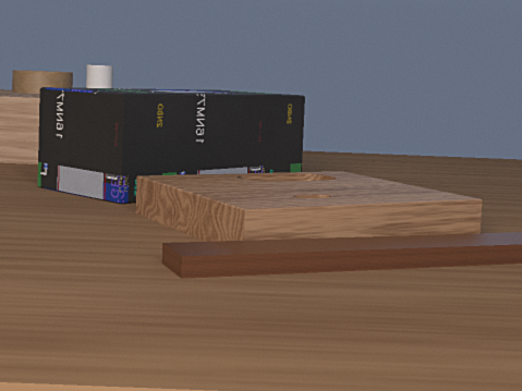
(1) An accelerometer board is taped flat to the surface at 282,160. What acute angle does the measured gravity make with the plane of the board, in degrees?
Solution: 0
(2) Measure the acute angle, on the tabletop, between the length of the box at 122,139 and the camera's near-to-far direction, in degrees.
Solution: 42
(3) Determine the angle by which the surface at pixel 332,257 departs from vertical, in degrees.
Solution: 0
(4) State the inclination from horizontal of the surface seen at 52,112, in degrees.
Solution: 90
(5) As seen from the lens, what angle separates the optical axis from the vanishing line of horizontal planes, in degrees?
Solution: 8
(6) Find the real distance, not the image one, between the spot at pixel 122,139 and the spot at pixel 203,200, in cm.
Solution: 9
